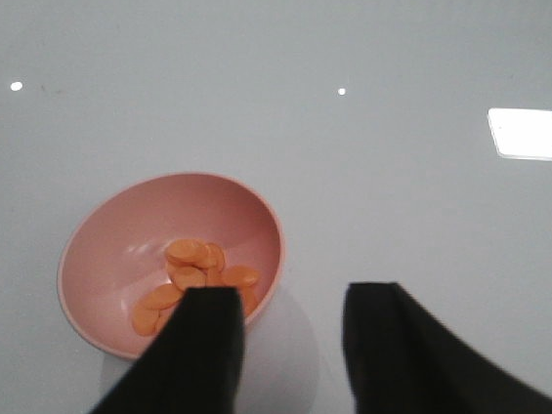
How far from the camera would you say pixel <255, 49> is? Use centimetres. Approximately 59 centimetres
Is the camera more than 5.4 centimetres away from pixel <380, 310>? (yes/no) Yes
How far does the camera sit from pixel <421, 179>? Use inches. Approximately 17 inches
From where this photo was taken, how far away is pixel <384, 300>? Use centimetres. Approximately 11 centimetres
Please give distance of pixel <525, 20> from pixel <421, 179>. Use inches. Approximately 13 inches
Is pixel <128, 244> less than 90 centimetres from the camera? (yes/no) Yes
